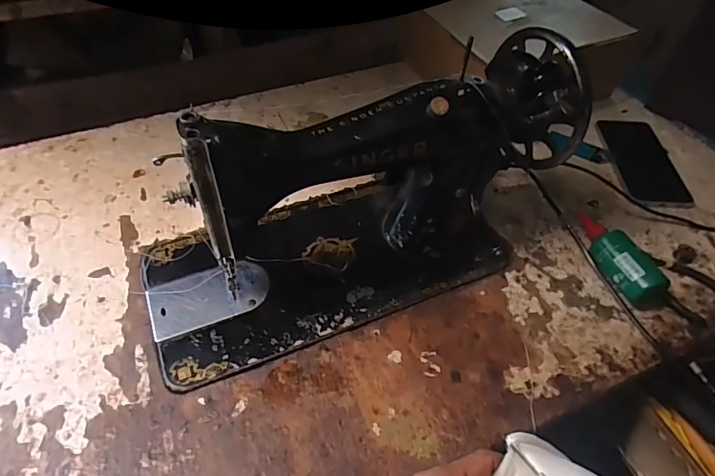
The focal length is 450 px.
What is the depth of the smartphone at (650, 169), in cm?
61.3
